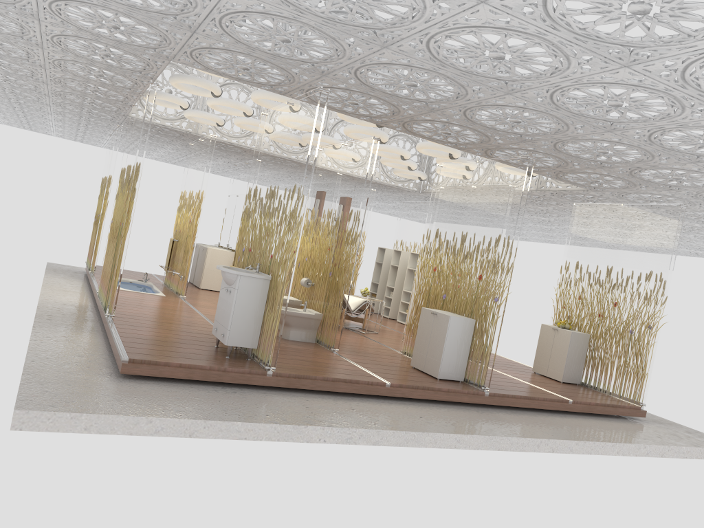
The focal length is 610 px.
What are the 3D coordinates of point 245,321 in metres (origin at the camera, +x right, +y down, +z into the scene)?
(-1.00, 0.54, 5.74)

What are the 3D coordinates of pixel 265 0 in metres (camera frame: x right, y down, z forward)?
(-0.60, -1.82, 4.22)

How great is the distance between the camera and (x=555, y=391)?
7587 mm

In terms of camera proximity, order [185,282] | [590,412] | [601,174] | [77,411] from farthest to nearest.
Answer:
[185,282] → [601,174] → [590,412] → [77,411]

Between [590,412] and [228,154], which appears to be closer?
[590,412]

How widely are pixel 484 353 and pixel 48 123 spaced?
466 inches

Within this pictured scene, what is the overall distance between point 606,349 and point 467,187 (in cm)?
304

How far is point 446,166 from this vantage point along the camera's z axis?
26.2 ft

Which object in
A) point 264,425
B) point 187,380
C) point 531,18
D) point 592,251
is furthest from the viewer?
point 592,251

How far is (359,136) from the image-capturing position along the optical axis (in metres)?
9.67

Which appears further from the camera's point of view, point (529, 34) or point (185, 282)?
point (185, 282)

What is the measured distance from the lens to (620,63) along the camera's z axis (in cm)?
411

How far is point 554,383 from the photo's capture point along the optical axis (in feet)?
26.9

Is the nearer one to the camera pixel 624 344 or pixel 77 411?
pixel 77 411

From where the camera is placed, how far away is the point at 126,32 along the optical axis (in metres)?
5.63

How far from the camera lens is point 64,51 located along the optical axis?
6.89 m

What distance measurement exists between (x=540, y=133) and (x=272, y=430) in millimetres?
4042

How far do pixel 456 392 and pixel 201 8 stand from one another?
4376mm

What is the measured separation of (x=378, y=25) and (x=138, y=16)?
7.11 ft

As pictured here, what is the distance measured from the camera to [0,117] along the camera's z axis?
47.8 feet

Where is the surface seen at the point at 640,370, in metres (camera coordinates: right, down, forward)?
(3.68, 1.35, 7.77)

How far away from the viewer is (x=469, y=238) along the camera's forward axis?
7.29m

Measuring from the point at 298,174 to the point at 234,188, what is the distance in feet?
24.1
